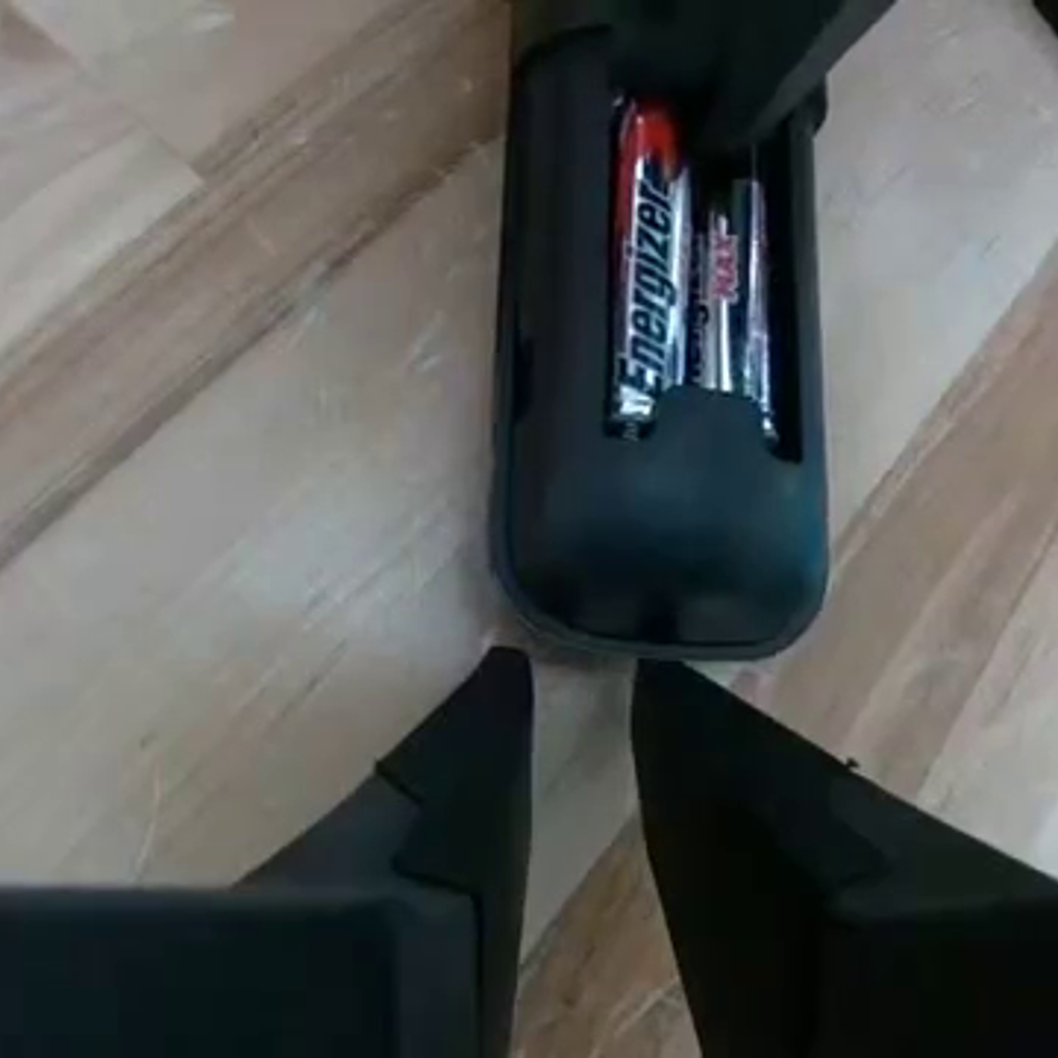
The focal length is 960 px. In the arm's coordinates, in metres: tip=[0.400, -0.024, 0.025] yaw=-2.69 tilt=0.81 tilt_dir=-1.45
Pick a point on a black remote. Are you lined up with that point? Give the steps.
Black remote: pixel (659, 439)
Where the gripper would land if it went straight down: (582, 705)
Gap right in the picture ≈ 0.002 m
Gap up in the picture ≈ 0.025 m
Picture right, in the arm's axes = (cos(yaw), sin(yaw)) = (cos(-2.69), sin(-2.69)) = (-0.900, -0.436)
Picture up, in the arm's axes = (-sin(yaw), cos(yaw)) = (0.436, -0.900)
Move = gap right × picture right + gap up × picture up = 0.002 × (-0.900, -0.436) + 0.025 × (0.436, -0.900) = (0.009, -0.023) m
Target = tip + move = (0.400, -0.024) + (0.009, -0.023) = (0.409, -0.047) m
Distance to move = √(0.009² + (-0.023)²) = 0.025 m
Lined up (within 0.02 m)? 0.025 ≥ 0.02, so no
